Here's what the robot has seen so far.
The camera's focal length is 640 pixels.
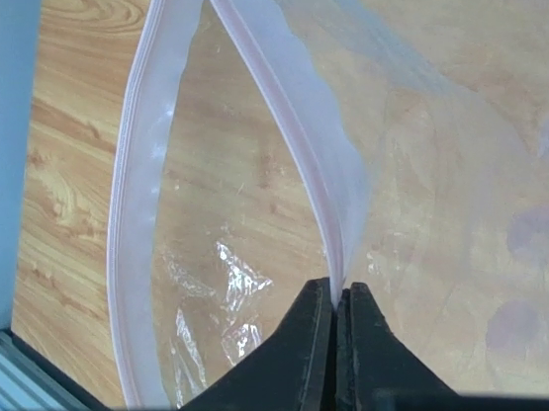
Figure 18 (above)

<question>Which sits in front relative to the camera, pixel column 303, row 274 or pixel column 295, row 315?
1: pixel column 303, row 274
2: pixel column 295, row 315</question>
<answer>2: pixel column 295, row 315</answer>
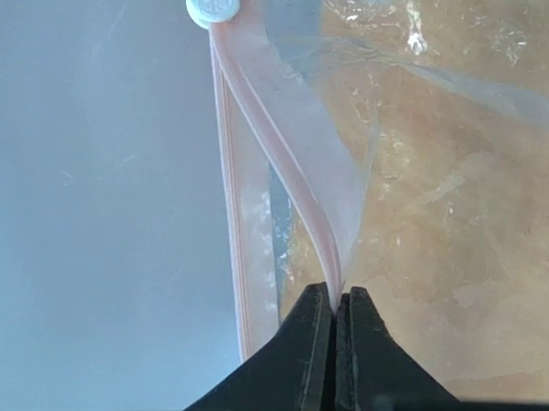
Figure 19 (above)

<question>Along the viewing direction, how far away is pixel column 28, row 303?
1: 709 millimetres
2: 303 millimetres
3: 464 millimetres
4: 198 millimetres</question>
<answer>1: 709 millimetres</answer>
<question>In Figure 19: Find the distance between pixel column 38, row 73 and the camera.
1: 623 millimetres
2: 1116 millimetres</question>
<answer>1: 623 millimetres</answer>
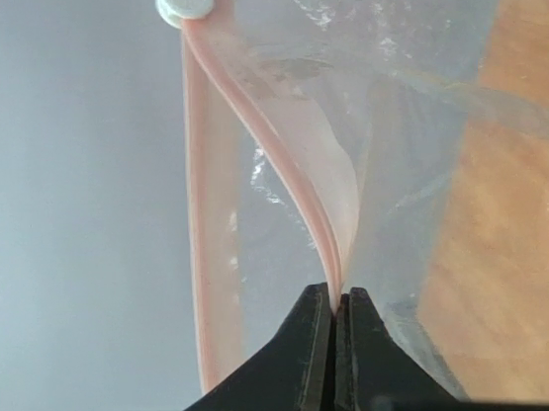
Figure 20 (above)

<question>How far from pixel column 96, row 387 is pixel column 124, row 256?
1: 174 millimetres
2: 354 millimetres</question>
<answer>1: 174 millimetres</answer>
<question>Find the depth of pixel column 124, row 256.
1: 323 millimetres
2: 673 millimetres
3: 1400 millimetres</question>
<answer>2: 673 millimetres</answer>
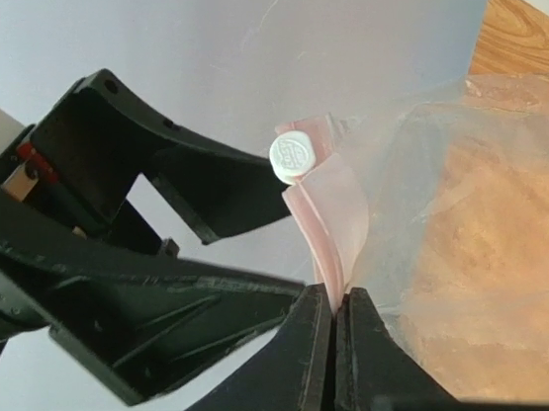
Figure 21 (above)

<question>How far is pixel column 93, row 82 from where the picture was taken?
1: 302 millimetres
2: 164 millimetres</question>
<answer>1: 302 millimetres</answer>
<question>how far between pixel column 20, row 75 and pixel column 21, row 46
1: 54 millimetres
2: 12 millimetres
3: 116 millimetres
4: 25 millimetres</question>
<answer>4: 25 millimetres</answer>
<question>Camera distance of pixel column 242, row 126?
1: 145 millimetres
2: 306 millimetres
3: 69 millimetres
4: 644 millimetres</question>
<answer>4: 644 millimetres</answer>
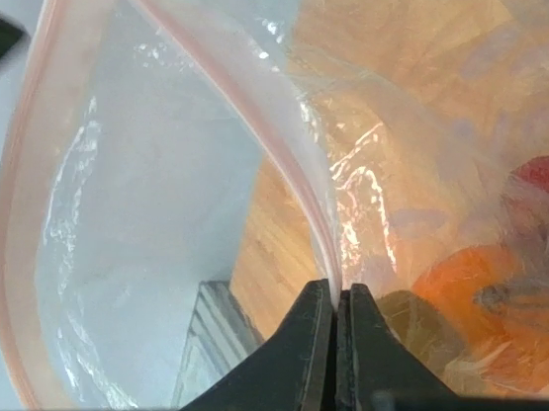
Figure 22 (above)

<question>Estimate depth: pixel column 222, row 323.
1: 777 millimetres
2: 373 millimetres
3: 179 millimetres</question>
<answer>1: 777 millimetres</answer>
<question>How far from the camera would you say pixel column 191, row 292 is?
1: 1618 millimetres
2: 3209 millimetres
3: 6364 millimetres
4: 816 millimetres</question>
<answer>4: 816 millimetres</answer>
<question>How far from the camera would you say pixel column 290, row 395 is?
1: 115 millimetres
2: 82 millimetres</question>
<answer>2: 82 millimetres</answer>
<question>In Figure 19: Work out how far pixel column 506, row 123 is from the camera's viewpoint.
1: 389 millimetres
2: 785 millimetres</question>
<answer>1: 389 millimetres</answer>
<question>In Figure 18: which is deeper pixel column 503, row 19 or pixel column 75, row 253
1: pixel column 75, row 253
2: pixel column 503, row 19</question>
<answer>1: pixel column 75, row 253</answer>
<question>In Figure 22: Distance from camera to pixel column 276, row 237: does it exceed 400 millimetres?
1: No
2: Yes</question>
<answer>2: Yes</answer>
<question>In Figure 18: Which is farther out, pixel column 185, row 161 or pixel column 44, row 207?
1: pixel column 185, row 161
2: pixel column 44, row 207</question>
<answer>2: pixel column 44, row 207</answer>
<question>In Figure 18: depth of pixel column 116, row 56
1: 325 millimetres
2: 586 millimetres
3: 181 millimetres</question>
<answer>2: 586 millimetres</answer>
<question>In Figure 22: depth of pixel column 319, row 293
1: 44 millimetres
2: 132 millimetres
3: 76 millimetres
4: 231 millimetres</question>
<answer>2: 132 millimetres</answer>
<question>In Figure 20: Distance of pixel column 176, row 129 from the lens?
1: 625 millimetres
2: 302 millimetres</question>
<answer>1: 625 millimetres</answer>
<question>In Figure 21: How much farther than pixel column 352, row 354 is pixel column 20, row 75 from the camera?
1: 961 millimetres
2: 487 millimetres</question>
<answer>2: 487 millimetres</answer>
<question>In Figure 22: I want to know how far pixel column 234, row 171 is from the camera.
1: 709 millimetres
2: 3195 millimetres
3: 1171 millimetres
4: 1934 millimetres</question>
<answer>1: 709 millimetres</answer>
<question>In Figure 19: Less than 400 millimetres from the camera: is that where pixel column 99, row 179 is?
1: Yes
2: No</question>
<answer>2: No</answer>
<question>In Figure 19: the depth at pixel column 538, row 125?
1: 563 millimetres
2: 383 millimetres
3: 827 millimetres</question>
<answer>2: 383 millimetres</answer>
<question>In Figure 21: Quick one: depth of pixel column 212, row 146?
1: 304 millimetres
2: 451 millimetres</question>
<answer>1: 304 millimetres</answer>
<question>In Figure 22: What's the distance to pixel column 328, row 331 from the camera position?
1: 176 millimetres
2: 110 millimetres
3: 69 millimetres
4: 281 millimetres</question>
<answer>2: 110 millimetres</answer>
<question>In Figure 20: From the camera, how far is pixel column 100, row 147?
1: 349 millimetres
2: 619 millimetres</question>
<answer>2: 619 millimetres</answer>
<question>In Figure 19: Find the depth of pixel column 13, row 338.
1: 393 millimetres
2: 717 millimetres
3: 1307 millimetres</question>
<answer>2: 717 millimetres</answer>
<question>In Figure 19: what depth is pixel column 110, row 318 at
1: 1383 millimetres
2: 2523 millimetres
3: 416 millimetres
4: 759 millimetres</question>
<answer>4: 759 millimetres</answer>
